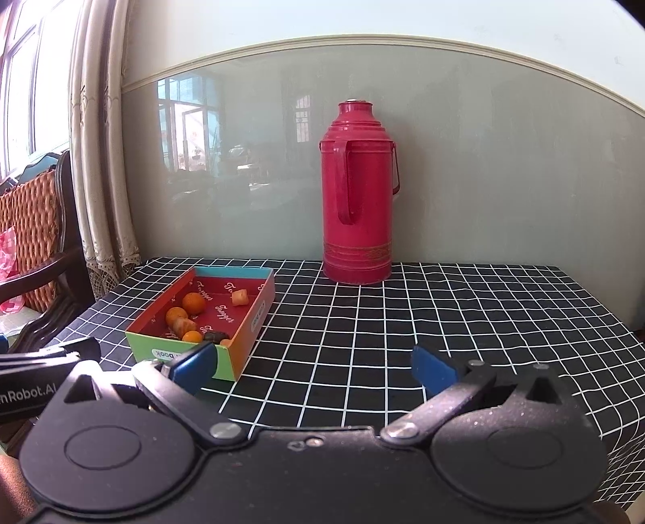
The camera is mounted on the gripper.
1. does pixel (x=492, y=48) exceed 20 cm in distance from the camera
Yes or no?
yes
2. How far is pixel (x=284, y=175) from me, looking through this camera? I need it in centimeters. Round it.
~68 cm
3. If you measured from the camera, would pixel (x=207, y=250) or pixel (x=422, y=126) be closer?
pixel (x=422, y=126)
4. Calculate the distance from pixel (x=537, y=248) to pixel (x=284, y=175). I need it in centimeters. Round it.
~68 cm
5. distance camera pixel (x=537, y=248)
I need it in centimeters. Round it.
~62 cm
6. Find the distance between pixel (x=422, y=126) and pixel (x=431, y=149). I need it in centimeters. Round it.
~6 cm
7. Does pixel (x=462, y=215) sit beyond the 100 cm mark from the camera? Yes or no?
no
